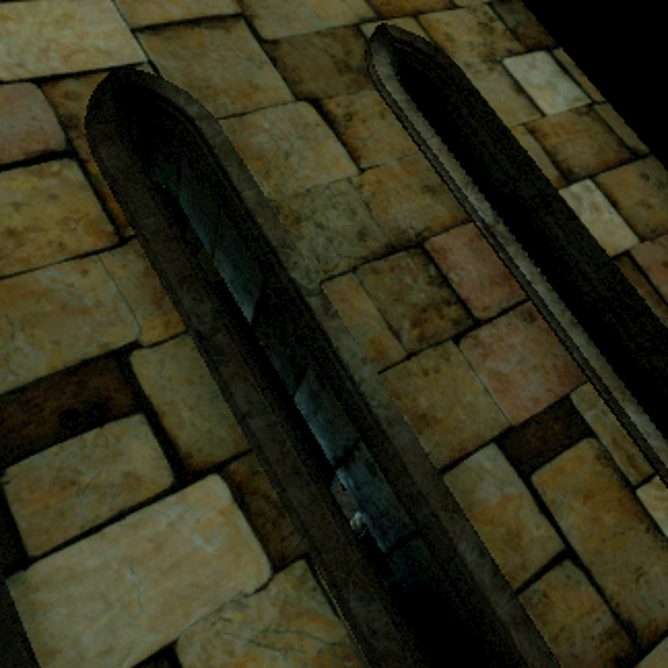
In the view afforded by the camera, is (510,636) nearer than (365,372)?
Yes

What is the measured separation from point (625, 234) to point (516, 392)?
86cm

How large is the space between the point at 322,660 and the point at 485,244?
1.31 metres

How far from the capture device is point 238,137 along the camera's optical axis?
6.79 ft

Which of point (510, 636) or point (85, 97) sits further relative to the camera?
point (85, 97)

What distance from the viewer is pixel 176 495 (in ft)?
5.03

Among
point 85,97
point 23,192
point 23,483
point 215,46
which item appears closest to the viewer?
point 23,483

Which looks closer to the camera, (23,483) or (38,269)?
(23,483)

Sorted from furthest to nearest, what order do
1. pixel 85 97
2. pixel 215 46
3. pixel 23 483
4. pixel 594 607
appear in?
pixel 215 46, pixel 85 97, pixel 594 607, pixel 23 483

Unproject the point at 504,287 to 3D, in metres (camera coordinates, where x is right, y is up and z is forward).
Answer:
(0.55, 0.15, 2.04)

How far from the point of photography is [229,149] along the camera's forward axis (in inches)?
78.5

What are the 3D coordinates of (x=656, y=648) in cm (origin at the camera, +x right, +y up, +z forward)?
(82, -79, 161)

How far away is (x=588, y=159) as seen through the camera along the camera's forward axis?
2.43 m

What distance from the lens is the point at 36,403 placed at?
1561 mm

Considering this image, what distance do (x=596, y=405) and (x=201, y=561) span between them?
1192mm

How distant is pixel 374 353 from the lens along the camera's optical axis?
1.82m

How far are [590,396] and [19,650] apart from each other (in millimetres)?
1545

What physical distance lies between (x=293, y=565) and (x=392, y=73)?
1.70 meters

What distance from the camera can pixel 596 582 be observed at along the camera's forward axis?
1.65 metres

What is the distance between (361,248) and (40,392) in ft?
3.09

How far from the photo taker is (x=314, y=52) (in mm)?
2336

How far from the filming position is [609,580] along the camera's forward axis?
1.66 m

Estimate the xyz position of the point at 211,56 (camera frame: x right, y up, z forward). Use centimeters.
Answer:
(-39, 92, 220)
